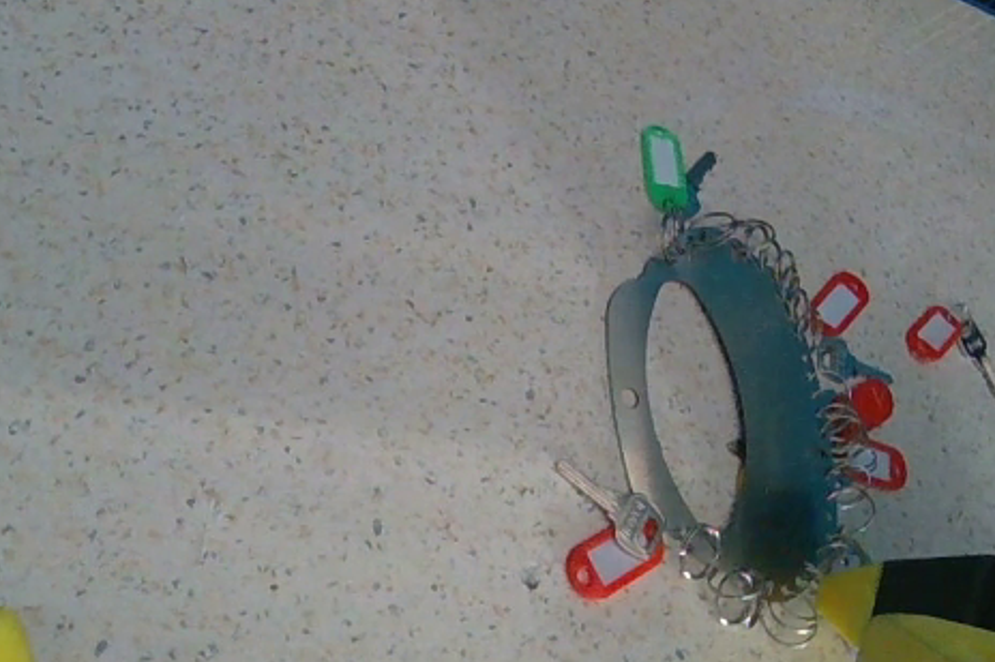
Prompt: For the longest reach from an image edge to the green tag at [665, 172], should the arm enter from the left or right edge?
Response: left

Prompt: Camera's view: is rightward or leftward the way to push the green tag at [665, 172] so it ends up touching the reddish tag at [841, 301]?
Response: rightward

